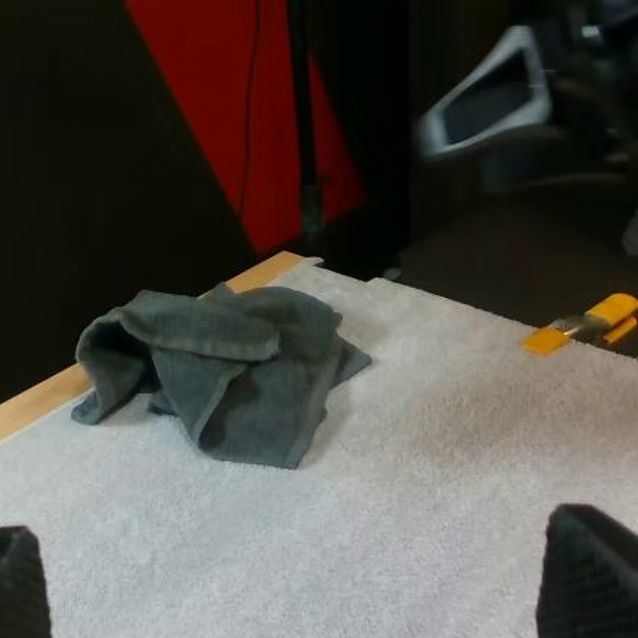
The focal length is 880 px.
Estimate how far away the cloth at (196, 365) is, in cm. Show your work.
True span ~ 21.7 cm
Endpoints: (77, 350), (335, 384)
Apparent span = sqrt((335 - 77)**2 + (384 - 350)**2) = 260 px
Distance from the camera = focal length * true span / apparent span = 880 * 21.7 / 260 = 73.4 cm
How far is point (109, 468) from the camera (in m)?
0.687
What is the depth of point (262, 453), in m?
0.673
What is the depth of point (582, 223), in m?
1.499
